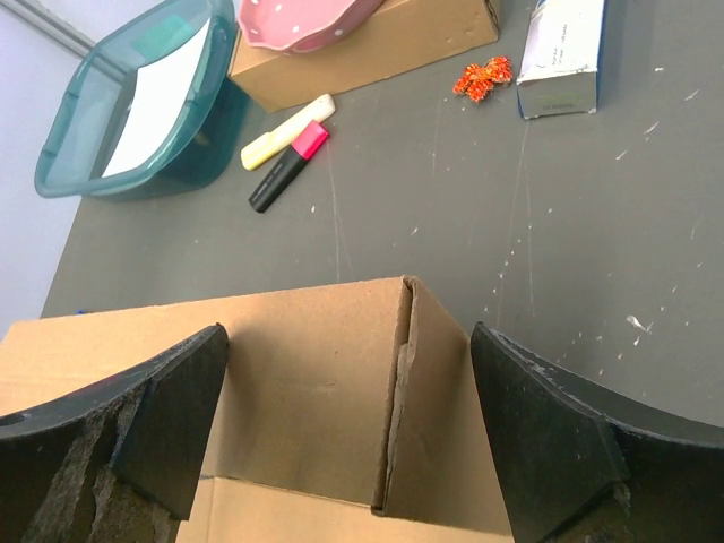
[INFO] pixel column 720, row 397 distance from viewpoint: 21 cm.
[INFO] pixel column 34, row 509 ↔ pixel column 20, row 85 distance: 86 cm.
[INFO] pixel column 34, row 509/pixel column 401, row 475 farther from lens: Pixel column 401, row 475.
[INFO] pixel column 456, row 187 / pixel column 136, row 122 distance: 50 cm.
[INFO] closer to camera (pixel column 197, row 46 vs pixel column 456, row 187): Pixel column 456, row 187.
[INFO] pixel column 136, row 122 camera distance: 61 cm.
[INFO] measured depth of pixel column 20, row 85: 68 cm.
